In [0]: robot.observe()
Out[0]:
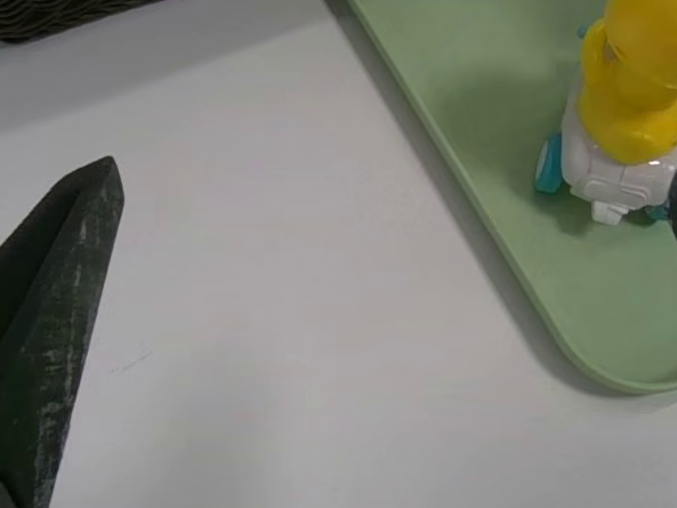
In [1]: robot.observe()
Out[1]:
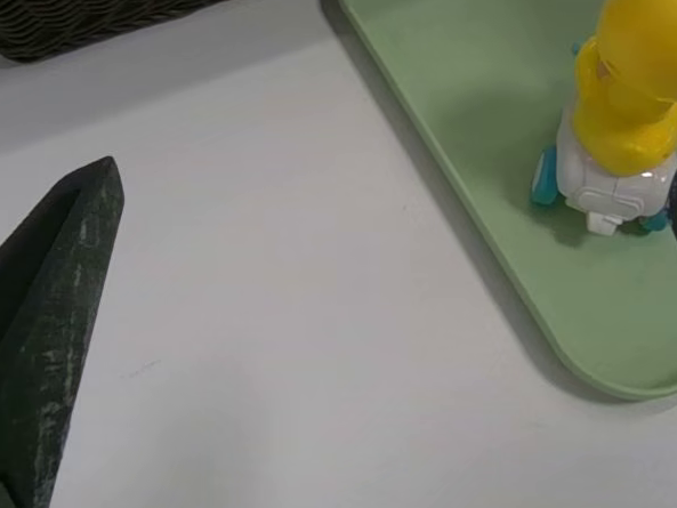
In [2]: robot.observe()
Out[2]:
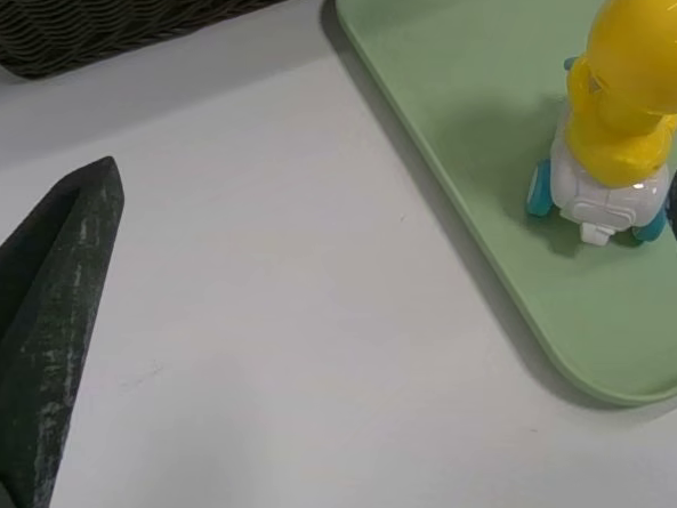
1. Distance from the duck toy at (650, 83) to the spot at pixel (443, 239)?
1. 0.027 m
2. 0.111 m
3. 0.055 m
2
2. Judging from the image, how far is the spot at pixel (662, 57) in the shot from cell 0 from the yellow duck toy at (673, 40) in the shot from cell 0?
0.008 m.
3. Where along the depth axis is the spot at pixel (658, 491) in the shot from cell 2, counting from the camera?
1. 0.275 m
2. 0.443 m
1
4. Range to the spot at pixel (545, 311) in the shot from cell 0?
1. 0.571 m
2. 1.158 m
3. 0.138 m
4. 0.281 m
4
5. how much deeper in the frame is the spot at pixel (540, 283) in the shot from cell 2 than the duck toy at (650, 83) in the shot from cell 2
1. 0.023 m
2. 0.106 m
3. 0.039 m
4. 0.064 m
4
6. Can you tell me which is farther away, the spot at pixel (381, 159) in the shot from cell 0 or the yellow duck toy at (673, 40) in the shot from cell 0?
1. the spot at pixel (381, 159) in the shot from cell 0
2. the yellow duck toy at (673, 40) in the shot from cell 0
1
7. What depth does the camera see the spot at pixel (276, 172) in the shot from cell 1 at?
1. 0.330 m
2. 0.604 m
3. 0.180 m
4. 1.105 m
1
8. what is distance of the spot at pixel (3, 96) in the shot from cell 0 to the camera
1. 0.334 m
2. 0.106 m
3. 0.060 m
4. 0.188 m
1
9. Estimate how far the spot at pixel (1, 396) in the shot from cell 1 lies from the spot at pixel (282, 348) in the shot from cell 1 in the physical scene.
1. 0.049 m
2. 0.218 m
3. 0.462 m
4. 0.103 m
2
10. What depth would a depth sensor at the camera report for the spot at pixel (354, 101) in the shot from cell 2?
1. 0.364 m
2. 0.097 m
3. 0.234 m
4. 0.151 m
1
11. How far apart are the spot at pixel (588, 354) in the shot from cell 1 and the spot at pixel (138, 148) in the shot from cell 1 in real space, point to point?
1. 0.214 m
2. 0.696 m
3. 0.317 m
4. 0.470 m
1
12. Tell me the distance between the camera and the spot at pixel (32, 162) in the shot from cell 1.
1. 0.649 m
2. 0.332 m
2
